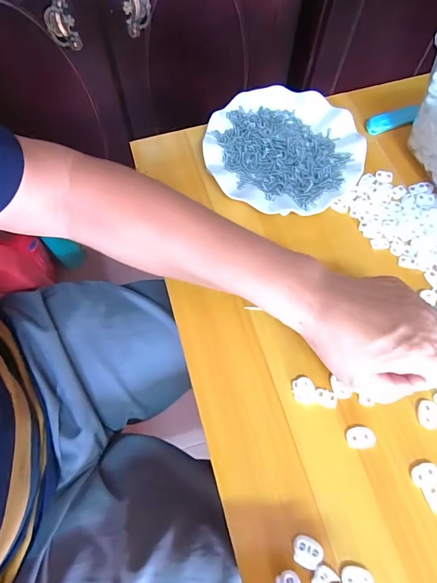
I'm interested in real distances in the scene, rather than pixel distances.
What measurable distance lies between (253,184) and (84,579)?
0.430 meters

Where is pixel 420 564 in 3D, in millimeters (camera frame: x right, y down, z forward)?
(153, 207, 333)

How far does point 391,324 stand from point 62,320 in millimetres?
353

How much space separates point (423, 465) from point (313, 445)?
9.0cm

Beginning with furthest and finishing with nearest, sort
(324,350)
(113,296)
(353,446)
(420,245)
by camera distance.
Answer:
1. (113,296)
2. (420,245)
3. (353,446)
4. (324,350)

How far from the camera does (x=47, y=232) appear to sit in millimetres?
329

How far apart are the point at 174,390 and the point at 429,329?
305 millimetres

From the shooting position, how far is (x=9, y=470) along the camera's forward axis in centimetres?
33.4

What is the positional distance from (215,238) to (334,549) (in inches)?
10.38

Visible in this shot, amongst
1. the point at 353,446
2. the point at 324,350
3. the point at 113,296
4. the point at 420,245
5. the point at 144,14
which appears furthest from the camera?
the point at 144,14

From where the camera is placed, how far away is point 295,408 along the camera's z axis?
1.233 ft

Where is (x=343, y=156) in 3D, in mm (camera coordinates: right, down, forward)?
(145, -160, 459)

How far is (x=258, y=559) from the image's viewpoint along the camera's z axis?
33.1 cm

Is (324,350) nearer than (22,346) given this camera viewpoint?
Yes

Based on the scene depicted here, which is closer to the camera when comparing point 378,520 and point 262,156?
point 378,520

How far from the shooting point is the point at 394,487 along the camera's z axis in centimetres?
35.5

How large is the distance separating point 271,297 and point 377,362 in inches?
3.55

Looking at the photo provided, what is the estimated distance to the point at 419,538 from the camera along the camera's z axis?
340 millimetres

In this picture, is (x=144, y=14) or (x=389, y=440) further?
(x=144, y=14)

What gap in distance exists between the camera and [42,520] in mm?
395

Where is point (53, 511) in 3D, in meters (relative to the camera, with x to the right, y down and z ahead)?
(-0.166, 0.217, 0.402)

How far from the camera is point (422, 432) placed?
0.368m

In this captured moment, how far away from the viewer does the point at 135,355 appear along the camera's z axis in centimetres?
47.0
